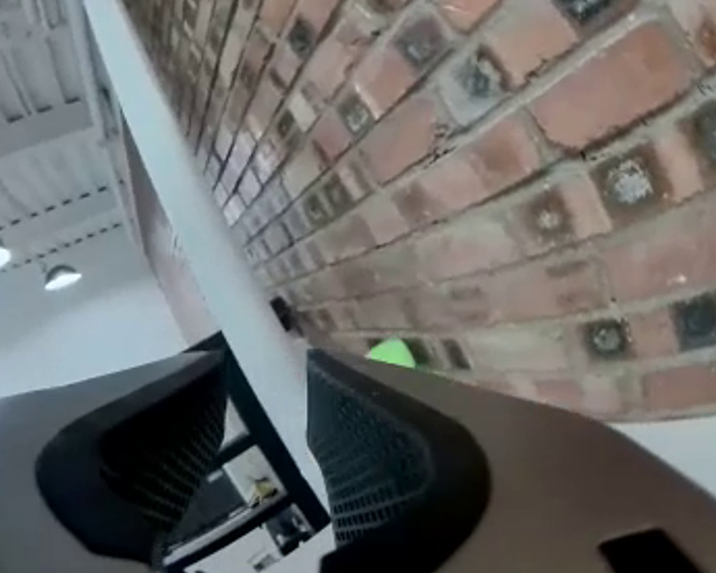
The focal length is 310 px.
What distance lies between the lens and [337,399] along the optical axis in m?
0.099

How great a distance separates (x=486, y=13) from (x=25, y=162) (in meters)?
3.764

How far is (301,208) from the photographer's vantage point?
52.0 cm

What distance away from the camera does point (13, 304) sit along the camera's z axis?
3092 millimetres

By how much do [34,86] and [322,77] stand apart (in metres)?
2.730

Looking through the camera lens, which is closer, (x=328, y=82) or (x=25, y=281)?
(x=328, y=82)

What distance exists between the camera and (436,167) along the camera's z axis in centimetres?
30.9

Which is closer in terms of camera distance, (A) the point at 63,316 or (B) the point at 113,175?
(B) the point at 113,175

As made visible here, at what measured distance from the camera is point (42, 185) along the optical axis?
2306 mm

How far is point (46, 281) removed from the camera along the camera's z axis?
10.250 ft

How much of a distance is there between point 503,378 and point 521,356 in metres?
0.050

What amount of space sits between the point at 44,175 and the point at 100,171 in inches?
30.06

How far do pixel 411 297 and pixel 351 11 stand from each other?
1.180ft

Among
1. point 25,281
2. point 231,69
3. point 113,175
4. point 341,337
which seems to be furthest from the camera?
point 25,281

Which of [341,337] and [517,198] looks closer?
[517,198]

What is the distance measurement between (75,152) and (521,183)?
12.511ft

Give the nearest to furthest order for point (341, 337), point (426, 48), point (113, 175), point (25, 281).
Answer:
point (426, 48), point (341, 337), point (113, 175), point (25, 281)

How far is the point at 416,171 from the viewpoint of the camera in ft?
1.079

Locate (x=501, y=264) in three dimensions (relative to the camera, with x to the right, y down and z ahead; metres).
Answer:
(0.144, -0.017, 0.322)

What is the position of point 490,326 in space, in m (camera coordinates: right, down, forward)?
(0.151, 0.049, 0.372)

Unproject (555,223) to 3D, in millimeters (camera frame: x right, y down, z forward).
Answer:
(172, -45, 263)

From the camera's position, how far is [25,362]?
10.452 ft

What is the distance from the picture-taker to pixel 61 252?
12.050 feet
